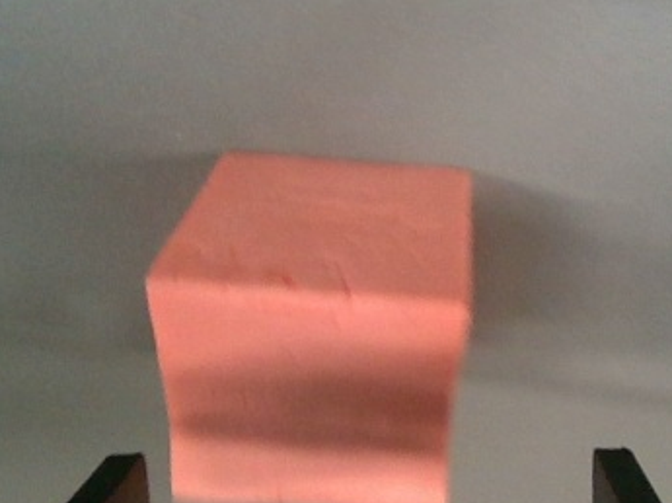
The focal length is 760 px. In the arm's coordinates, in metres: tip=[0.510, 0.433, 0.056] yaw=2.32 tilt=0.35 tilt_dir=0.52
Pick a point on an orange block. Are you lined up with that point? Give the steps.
Orange block: pixel (310, 285)
Going straight down, the gripper lands at: (372, 460)
Error right in the picture ~ -0.011 m
Error up in the picture ~ 0.042 m
Picture right, in the arm's axes = (cos(yaw), sin(yaw)) = (cos(2.32), sin(2.32)) = (-0.681, 0.732)
Picture up, in the arm's axes = (-sin(yaw), cos(yaw)) = (-0.732, -0.681)
Move = error right * picture right + error up * picture up = -0.011 * (-0.681, 0.732) + 0.042 * (-0.732, -0.681) = (-0.023, -0.037) m
Target = tip + move = (0.510, 0.433) + (-0.023, -0.037) = (0.487, 0.396) m
Distance to move = sqrt((-0.023)**2 + (-0.037)**2) = 0.044 m
Lined up (within 0.02 m)? 0.044 >= 0.02, so no
